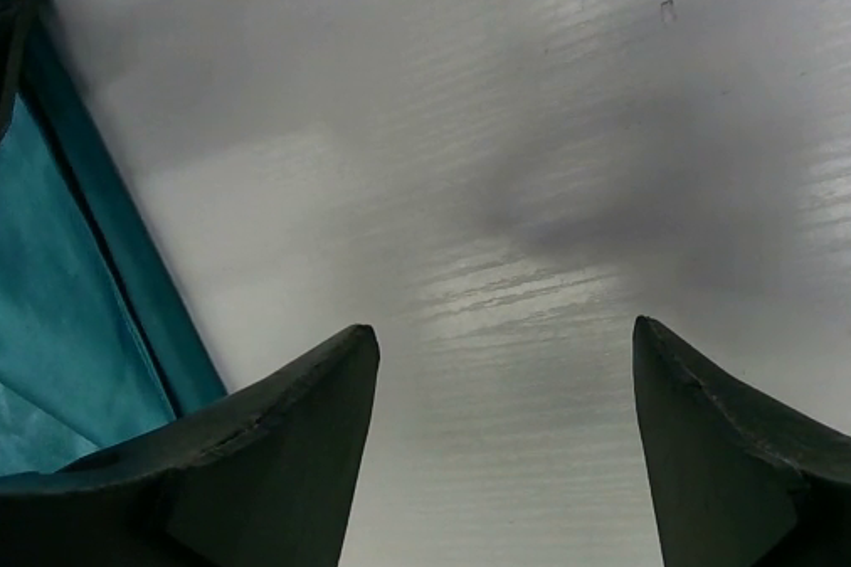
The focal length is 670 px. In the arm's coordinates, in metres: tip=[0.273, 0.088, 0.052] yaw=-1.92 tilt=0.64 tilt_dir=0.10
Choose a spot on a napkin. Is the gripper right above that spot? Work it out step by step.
Napkin: pixel (66, 290)
Going straight down, the gripper lands at: (541, 292)
Gap right in the picture ≈ -0.169 m
Gap up in the picture ≈ -0.016 m
Picture right, in the arm's axes = (cos(yaw), sin(yaw)) = (cos(-1.92), sin(-1.92)) = (-0.342, -0.940)
Picture up, in the arm's axes = (-sin(yaw), cos(yaw)) = (0.940, -0.342)
Move = gap right × picture right + gap up × picture up = -0.169 × (-0.342, -0.940) + (-0.016) × (0.940, -0.342) = (0.043, 0.164) m
New position = tip + move = (0.273, 0.088) + (0.043, 0.164) = (0.316, 0.252) m
Distance to move = √(0.043² + 0.164²) = 0.170 m
Lined up (within 0.02 m)? 0.170 ≥ 0.02, so no
